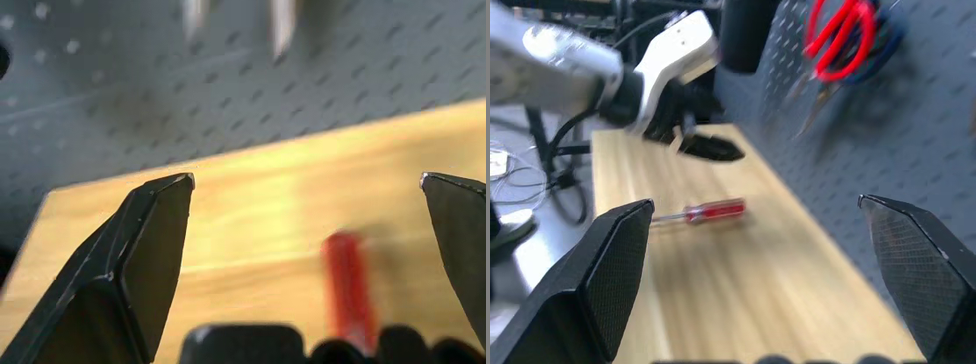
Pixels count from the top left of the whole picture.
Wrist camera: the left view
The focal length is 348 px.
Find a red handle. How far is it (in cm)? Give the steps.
Location: (348, 286)
Opposite edges: (327, 297), (368, 289)
Apparent span = sqrt((368 - 327)^2 + (297 - 289)^2) = 42 px
True span ≈ 2.5 cm
Depth = focal length * true span / apparent span = 348 * 2.5 / 42 = 20.7 cm
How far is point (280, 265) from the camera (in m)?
0.235
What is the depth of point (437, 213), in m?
0.097
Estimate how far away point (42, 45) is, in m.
0.216
